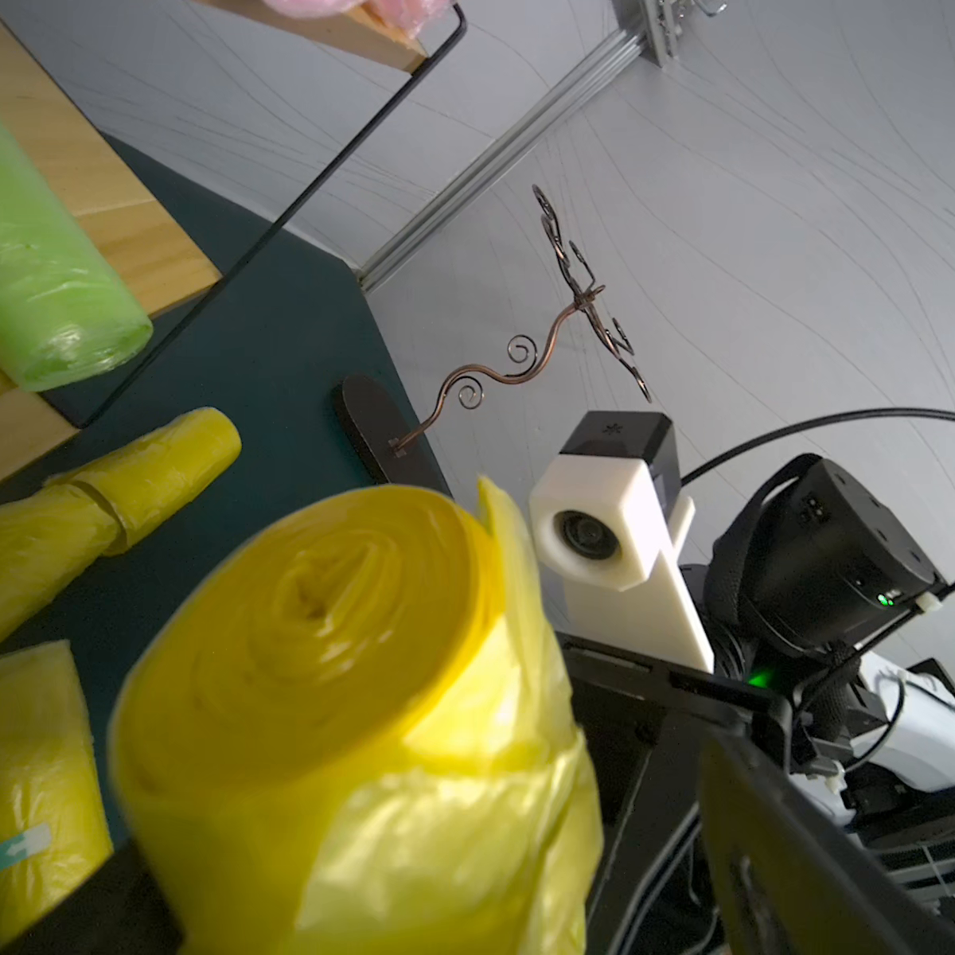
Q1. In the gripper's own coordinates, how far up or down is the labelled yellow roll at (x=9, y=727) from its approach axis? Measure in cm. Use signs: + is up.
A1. -12.7

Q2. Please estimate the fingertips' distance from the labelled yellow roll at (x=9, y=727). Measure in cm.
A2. 27.8

